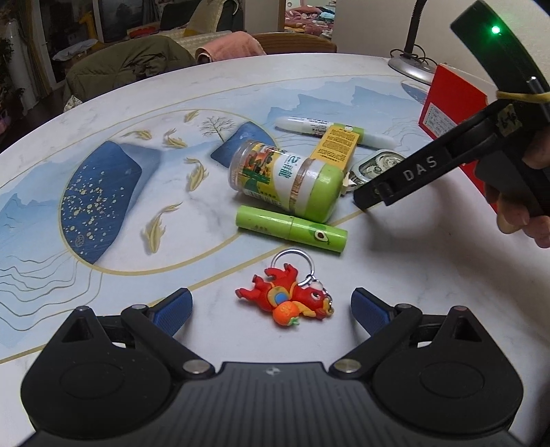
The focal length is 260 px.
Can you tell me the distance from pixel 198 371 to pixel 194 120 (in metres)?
0.31

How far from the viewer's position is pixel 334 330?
0.495ft

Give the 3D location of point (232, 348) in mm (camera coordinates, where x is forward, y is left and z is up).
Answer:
(142, 24, -72)

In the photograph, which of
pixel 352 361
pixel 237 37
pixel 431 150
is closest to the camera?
pixel 352 361

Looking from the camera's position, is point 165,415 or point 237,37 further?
point 237,37

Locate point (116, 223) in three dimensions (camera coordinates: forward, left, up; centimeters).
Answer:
(19.6, 13.6, 0.5)

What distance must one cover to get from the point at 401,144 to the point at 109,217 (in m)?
0.34

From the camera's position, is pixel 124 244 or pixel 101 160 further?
pixel 101 160

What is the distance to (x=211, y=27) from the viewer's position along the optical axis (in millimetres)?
1488

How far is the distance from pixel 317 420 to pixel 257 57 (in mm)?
623

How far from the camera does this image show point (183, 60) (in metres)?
0.81

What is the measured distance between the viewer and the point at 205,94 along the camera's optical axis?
35.3 cm

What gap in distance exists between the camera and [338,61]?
510mm

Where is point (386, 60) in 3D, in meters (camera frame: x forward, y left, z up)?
(0.607, -0.349, 0.517)

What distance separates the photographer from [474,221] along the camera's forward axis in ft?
0.70

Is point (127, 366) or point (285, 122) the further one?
point (285, 122)

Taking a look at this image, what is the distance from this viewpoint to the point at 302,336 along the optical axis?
0.487ft

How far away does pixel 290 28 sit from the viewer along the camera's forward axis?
270.9 centimetres

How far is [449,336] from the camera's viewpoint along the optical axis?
6.2 cm

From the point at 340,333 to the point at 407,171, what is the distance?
11.0cm

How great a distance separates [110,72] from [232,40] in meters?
0.62

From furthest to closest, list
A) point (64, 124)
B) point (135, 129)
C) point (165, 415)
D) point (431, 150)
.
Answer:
point (64, 124) > point (135, 129) > point (431, 150) > point (165, 415)

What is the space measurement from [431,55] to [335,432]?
104.4cm
